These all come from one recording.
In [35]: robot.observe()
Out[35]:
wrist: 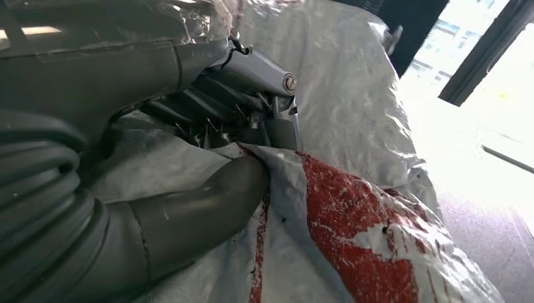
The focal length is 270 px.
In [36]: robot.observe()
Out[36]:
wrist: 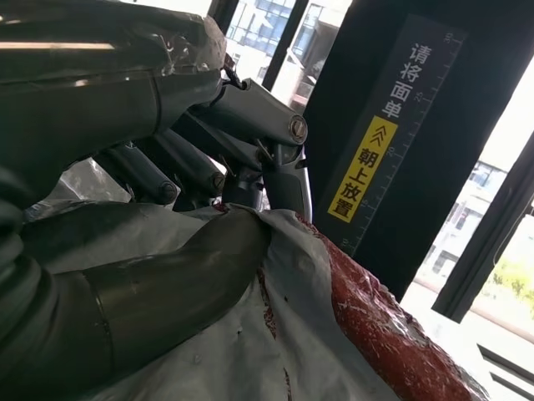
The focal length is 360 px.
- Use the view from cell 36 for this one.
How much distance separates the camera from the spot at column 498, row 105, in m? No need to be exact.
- 0.26 metres
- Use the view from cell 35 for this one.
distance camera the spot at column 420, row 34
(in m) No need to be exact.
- 0.25 metres
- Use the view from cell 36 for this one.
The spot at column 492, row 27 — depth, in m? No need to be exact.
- 0.26 metres
